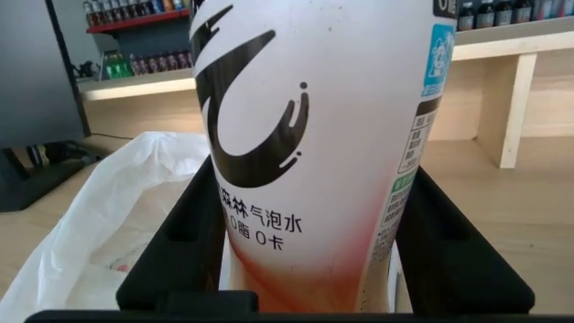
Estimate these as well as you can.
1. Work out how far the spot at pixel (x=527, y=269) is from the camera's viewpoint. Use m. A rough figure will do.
From the viewpoint of this photo, the spot at pixel (x=527, y=269) is 0.27 meters away.
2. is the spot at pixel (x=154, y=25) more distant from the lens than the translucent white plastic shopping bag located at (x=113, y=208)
yes
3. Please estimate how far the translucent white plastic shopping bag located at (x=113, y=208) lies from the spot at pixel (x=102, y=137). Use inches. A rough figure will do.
A string stretched from the translucent white plastic shopping bag located at (x=113, y=208) to the spot at pixel (x=102, y=137) would measure 17 inches.
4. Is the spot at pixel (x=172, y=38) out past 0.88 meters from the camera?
yes
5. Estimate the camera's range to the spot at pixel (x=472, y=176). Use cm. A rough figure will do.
The distance from the camera to the spot at pixel (x=472, y=176) is 42 centimeters.
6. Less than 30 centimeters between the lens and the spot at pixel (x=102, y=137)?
no
